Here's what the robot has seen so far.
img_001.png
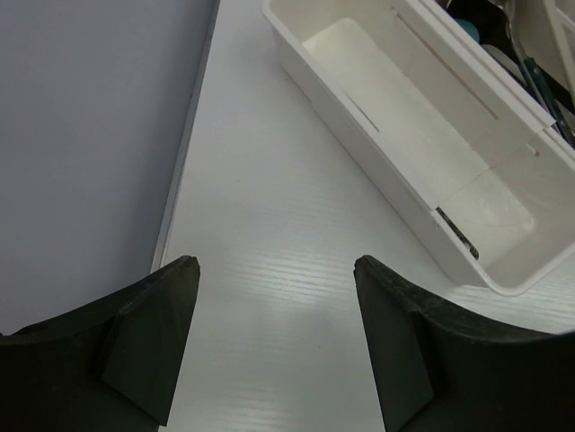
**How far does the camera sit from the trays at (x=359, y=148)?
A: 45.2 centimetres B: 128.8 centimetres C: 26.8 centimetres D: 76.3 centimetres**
C

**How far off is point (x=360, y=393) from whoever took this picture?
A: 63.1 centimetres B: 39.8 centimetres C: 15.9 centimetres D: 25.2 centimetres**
D

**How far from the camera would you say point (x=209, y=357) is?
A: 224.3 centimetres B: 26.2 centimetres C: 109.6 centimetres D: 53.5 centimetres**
B

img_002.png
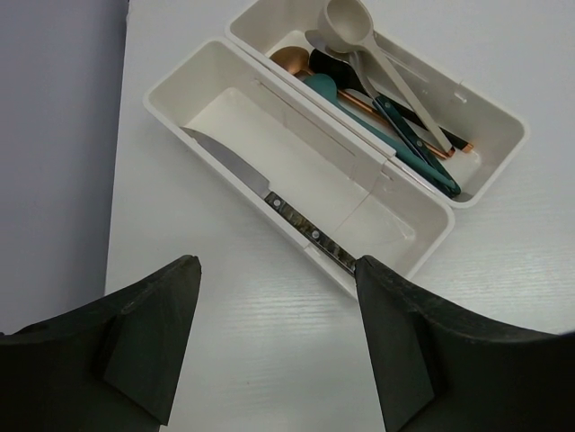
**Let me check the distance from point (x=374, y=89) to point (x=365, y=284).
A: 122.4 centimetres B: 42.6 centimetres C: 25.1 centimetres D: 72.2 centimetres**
C

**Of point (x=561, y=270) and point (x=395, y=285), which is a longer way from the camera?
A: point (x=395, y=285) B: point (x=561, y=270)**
B

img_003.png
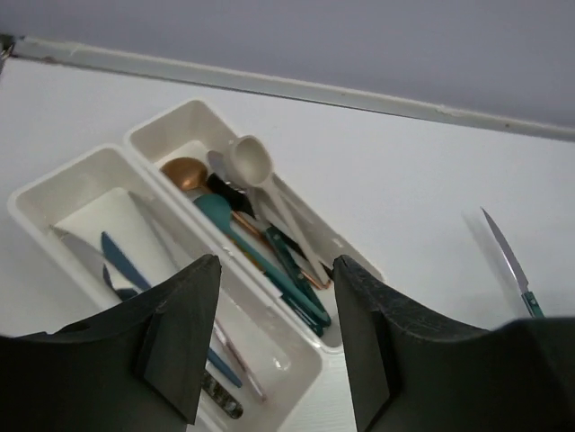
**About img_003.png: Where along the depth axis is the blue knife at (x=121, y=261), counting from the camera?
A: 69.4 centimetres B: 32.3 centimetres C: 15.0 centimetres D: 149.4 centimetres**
B

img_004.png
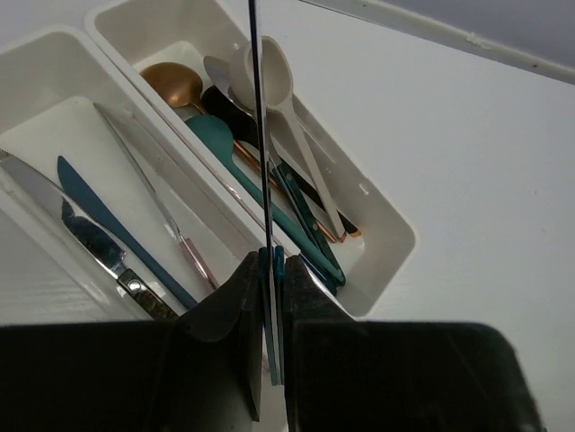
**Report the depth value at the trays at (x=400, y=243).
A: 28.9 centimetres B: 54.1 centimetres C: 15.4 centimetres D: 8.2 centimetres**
A

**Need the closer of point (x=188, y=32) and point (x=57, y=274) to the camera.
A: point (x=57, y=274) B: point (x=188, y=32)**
A

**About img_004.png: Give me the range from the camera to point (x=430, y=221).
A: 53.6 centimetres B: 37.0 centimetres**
B

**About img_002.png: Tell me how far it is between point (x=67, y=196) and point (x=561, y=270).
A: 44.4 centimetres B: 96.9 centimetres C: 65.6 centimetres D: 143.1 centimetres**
A

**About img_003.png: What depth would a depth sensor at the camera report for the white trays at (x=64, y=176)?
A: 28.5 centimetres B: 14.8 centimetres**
A

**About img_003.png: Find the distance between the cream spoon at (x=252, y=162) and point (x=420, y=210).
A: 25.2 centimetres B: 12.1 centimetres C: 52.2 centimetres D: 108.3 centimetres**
A

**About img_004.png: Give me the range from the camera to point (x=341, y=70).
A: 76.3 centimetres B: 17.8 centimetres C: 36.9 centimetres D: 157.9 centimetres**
C

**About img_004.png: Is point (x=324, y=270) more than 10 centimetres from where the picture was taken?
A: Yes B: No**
A

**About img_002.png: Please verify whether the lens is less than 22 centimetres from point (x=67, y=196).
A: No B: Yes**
A

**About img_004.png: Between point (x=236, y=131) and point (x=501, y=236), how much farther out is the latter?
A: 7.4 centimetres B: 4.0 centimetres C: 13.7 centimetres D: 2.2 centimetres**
C

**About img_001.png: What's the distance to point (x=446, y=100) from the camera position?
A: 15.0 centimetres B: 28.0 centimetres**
B

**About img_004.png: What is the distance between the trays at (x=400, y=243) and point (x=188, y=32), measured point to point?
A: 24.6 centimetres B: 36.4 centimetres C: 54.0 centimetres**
A

